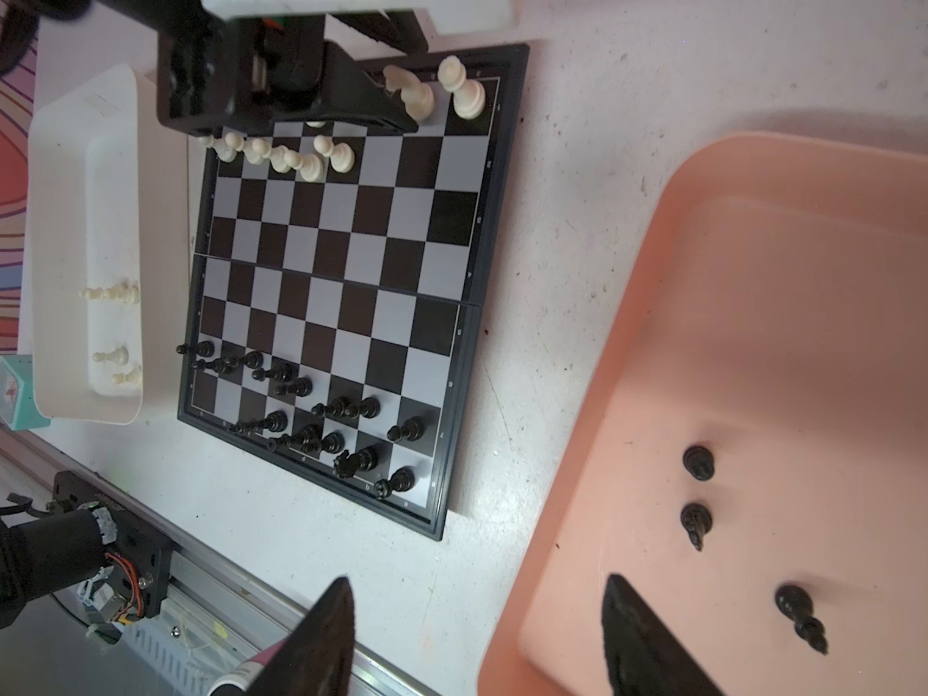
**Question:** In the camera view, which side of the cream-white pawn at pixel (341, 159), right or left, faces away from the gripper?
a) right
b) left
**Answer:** b

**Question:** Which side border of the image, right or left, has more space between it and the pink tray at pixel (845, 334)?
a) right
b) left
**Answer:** b

